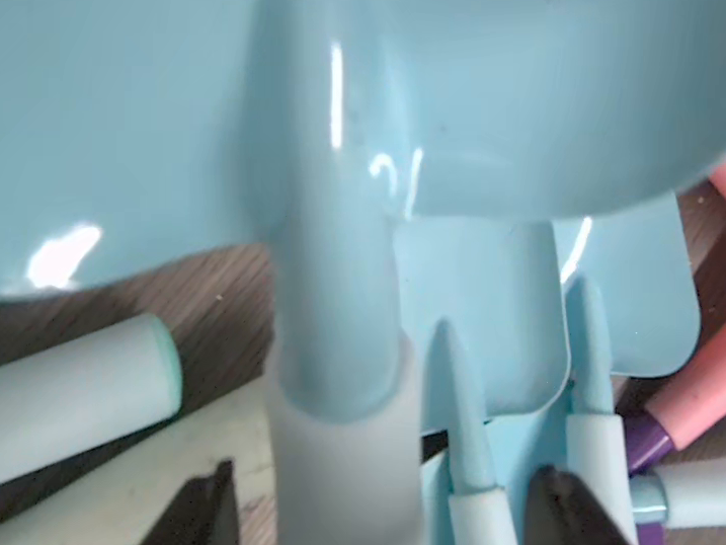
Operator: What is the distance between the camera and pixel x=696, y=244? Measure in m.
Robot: 0.255 m
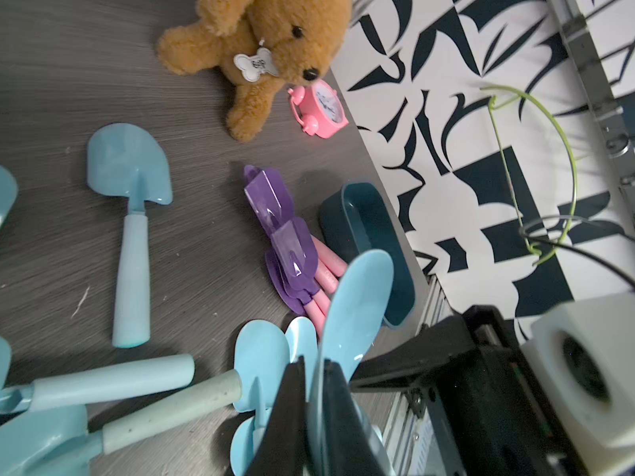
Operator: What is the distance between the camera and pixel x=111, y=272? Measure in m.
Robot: 0.223 m
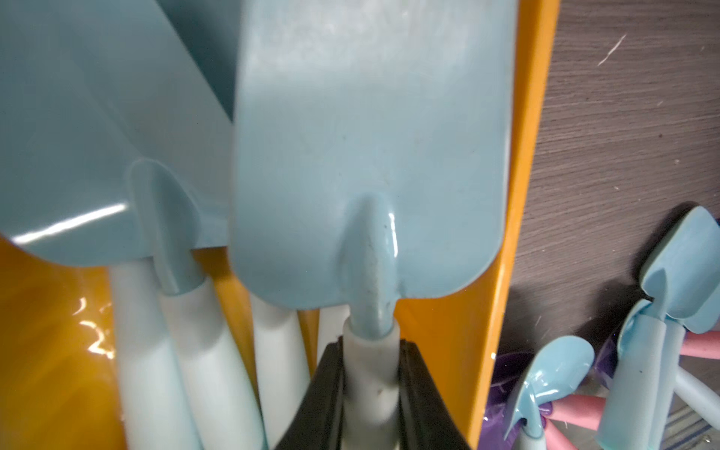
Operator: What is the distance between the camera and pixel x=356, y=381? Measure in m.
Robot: 0.070 m
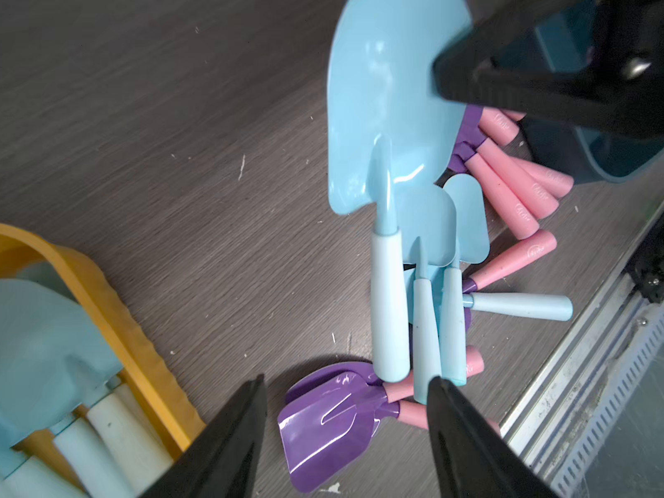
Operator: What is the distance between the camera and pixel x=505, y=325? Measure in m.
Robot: 0.321 m
